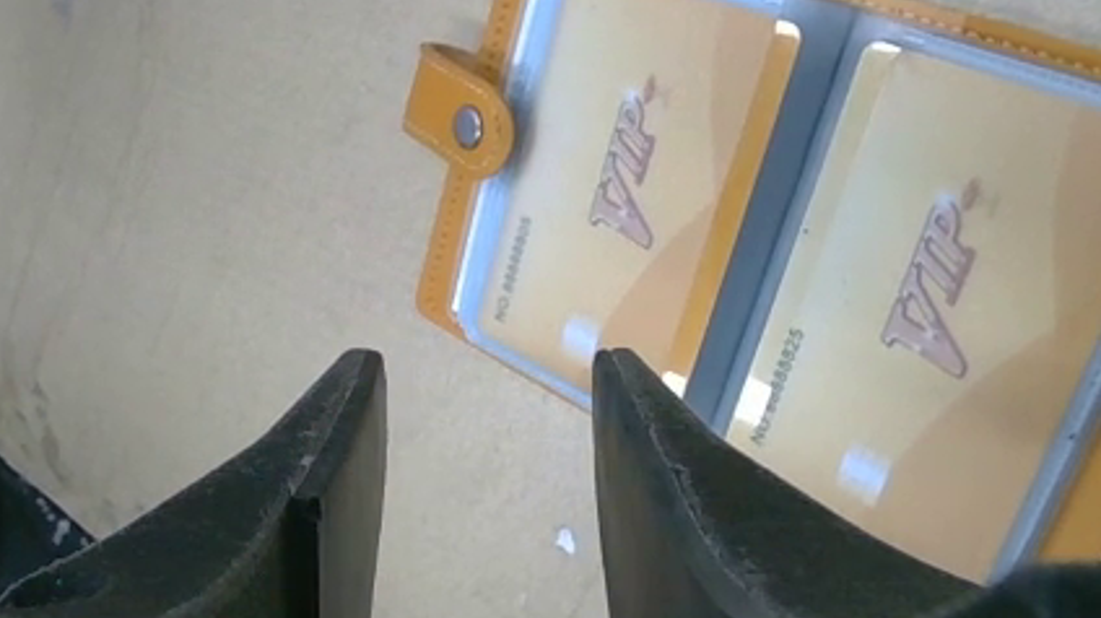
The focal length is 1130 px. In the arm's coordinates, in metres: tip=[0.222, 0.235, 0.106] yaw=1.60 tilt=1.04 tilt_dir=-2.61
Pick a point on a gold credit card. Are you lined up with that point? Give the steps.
Gold credit card: at (993, 196)
Spot straight below the gripper: (774, 321)
Offset right in the image ~ 0.040 m
Offset up in the image ~ 0.024 m
Image right, in the arm's axes = (cos(yaw), sin(yaw)) = (cos(1.60), sin(1.60)) = (-0.029, 1.000)
Image up, in the arm's axes = (-sin(yaw), cos(yaw)) = (-1.000, -0.029)
Move = offset right * image right + offset up * image up = 0.040 * (-0.029, 1.000) + 0.024 * (-1.000, -0.029) = (-0.025, 0.039) m
New position = tip + move = (0.222, 0.235) + (-0.025, 0.039) = (0.197, 0.274) m
Distance to move = sqrt((-0.025)**2 + 0.039**2) = 0.046 m
Lined up (within 0.02 m)? 0.046 >= 0.02, so no
